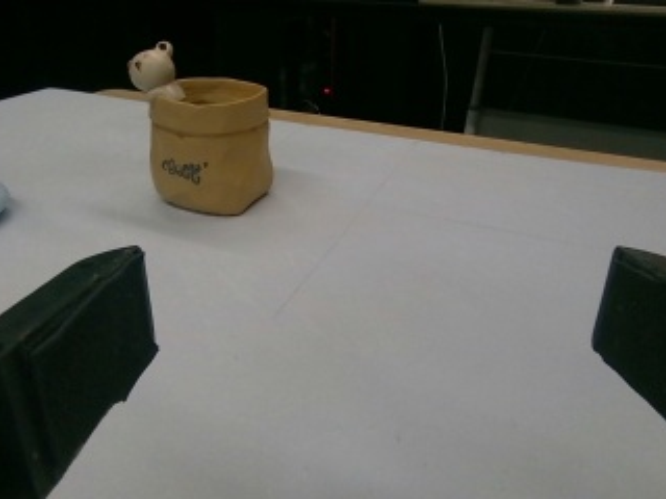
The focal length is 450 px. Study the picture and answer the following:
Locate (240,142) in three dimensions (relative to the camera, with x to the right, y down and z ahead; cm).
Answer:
(-5.9, -6.9, 29.0)

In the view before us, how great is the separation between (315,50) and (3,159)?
5.978 ft

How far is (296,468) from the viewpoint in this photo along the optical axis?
0.516 ft

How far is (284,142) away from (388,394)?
311mm

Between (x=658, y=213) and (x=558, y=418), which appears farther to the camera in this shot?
(x=658, y=213)

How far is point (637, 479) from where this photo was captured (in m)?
0.15

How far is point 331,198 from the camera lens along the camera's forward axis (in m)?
0.34

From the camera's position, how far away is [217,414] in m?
0.18

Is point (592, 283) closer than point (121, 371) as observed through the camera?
No

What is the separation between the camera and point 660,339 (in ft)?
0.25

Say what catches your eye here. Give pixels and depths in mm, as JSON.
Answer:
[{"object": "tan pot", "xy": [209, 146], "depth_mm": 283}]

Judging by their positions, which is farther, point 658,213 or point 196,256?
point 658,213

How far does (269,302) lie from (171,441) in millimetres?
85

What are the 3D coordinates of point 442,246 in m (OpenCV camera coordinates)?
(0.068, -0.002, 0.281)

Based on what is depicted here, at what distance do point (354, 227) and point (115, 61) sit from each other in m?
1.51

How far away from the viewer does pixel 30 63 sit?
49.74 inches

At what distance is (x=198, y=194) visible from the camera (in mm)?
301

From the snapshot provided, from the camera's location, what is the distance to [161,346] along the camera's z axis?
0.673ft
